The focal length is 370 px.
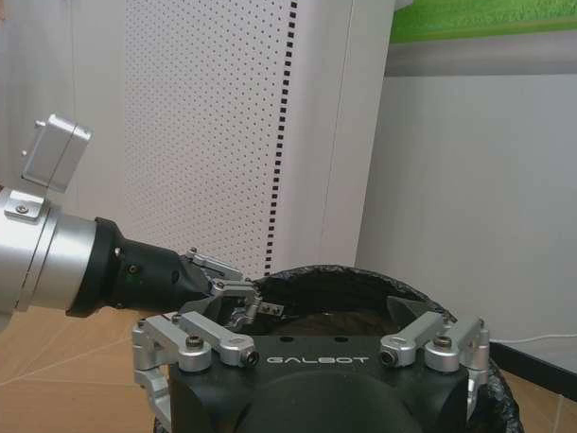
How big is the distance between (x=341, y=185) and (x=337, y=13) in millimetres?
300

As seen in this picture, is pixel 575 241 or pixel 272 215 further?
pixel 575 241

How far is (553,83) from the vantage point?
2.546 ft

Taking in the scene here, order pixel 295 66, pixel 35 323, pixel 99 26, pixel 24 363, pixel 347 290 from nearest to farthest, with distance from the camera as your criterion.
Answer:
pixel 347 290 → pixel 295 66 → pixel 24 363 → pixel 35 323 → pixel 99 26

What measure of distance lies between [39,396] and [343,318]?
0.653 m

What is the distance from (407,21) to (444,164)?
0.382 meters

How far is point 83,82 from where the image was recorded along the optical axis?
43.34 inches

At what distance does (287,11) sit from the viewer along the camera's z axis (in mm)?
575

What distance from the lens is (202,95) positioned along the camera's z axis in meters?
0.716

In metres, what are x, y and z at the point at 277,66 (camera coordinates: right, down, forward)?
(-0.018, -0.243, 0.600)

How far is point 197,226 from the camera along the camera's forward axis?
781 mm

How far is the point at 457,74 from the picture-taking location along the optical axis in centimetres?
89.5

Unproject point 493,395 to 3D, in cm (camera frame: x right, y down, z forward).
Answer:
(12.8, 11.2, 22.8)

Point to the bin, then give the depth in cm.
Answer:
(343,284), 32.2 cm

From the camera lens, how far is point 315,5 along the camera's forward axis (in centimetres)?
57.2

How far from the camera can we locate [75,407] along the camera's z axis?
2.144ft

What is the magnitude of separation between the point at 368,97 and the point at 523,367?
0.735 metres

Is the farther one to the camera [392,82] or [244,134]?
[392,82]
